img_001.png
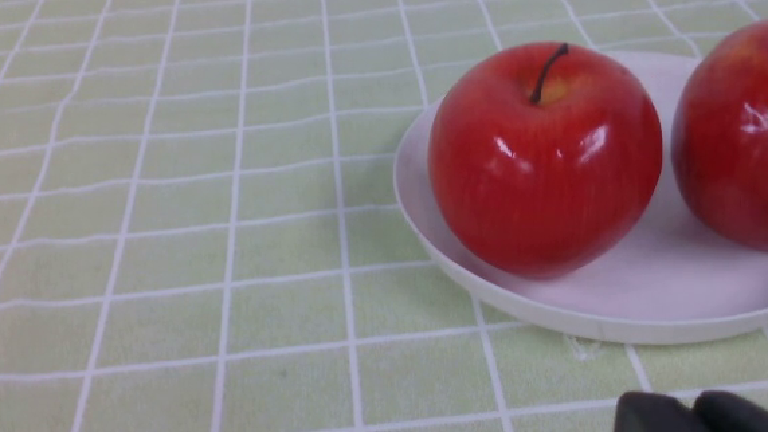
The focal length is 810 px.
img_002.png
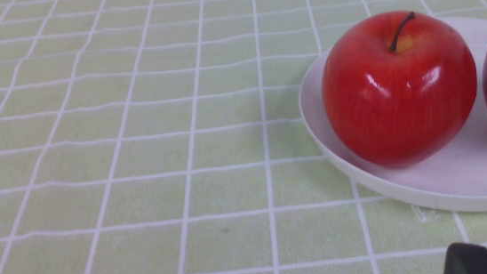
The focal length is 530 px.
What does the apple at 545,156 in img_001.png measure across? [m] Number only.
0.081
